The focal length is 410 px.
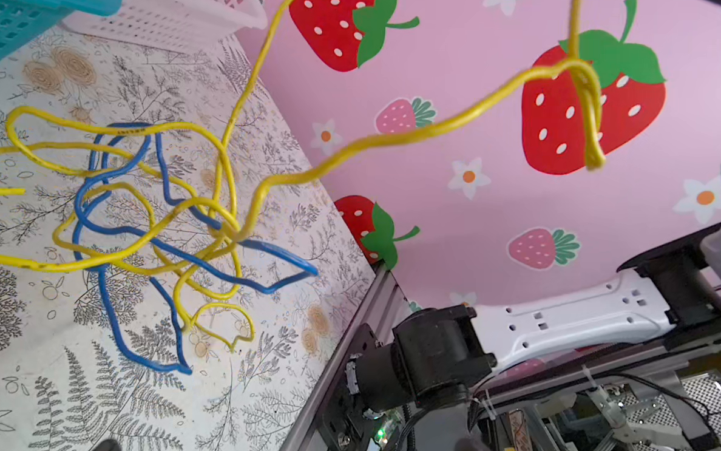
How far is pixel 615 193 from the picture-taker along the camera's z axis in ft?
2.191

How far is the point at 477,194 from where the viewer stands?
2.337 ft

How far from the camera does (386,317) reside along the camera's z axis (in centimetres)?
66.8

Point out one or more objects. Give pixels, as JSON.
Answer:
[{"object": "blue cable", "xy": [118, 230]}]

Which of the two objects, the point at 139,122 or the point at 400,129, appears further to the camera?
the point at 400,129

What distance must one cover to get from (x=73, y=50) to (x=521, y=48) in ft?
1.924

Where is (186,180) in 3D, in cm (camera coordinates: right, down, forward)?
(-18.0, -4.2, 39.4)

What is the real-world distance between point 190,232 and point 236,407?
15.3 centimetres

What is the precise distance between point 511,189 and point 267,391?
19.74 inches

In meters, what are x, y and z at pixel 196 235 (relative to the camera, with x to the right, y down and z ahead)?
(-0.159, 0.010, 0.369)

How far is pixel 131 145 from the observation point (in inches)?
13.66

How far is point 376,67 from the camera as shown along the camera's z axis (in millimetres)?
697

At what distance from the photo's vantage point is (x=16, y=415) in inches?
7.43

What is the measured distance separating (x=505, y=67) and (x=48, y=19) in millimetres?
595

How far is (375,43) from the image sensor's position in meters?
0.688

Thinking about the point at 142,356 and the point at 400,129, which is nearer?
the point at 142,356

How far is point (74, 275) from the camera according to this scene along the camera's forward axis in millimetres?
249

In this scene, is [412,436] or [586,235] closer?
[412,436]
